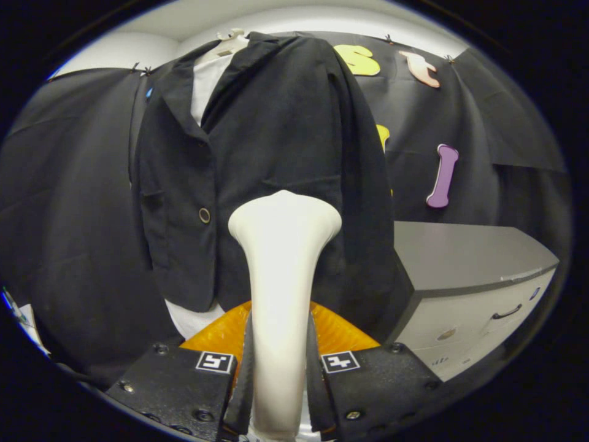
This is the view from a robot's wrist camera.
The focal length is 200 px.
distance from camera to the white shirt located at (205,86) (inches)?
Roughly 10in.
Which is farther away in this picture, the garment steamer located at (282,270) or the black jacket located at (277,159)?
The black jacket is the farther one.
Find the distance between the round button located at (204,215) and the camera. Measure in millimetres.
Roughly 260mm from the viewpoint.
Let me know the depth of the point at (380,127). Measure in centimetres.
60cm.
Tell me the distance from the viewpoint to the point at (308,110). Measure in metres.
Depth: 0.22m.
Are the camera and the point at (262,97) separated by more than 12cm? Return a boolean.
True
